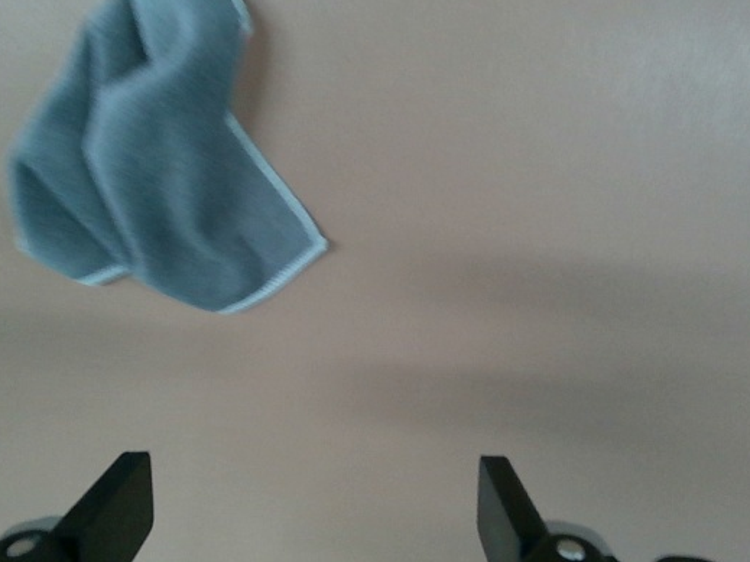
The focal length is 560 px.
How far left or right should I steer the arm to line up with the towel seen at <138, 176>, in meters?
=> 0.106 meters to the left
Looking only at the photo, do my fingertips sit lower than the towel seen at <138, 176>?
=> yes
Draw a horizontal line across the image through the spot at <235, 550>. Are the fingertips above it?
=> yes
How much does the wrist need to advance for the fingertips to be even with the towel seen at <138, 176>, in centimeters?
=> 14.8 centimeters
